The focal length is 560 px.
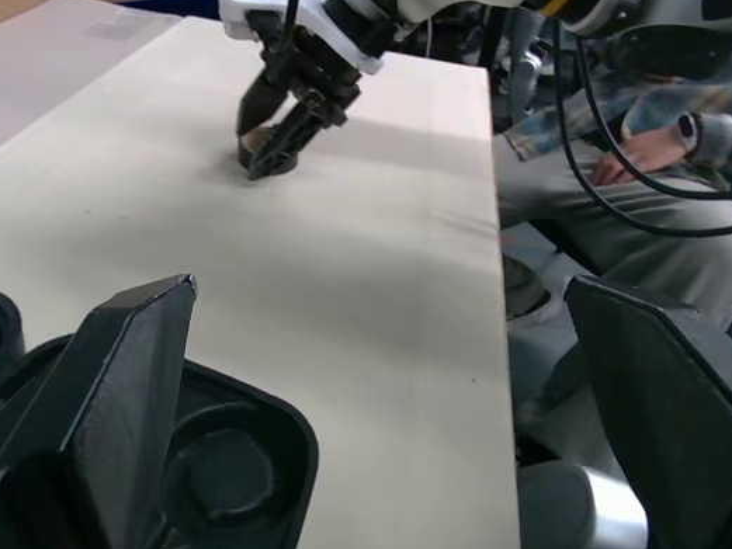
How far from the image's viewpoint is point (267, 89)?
370 mm

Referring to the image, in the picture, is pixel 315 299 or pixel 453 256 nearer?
pixel 315 299

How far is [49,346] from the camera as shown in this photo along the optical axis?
0.236 metres

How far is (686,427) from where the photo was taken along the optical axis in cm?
7.2

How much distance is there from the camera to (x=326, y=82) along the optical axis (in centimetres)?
35.7

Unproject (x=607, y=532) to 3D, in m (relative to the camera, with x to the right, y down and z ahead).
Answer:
(0.143, 0.154, 0.333)

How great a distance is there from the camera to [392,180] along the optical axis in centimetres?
43.9

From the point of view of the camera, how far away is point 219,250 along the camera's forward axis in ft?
1.129

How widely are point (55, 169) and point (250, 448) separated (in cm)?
28.2

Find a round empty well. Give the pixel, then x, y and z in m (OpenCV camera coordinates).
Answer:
[217,466], at (-0.059, 0.077, 0.216)

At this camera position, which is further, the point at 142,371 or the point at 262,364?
the point at 262,364

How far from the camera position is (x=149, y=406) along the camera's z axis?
3.07 inches

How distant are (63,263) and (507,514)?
0.894 feet

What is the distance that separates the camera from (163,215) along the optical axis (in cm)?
36.2

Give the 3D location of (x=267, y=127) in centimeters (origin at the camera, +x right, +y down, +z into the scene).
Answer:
(-7.2, -10.7, 39.6)

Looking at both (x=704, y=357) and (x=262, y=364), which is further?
(x=262, y=364)

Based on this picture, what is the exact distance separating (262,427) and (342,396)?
0.053 m

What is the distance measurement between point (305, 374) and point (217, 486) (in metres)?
0.080
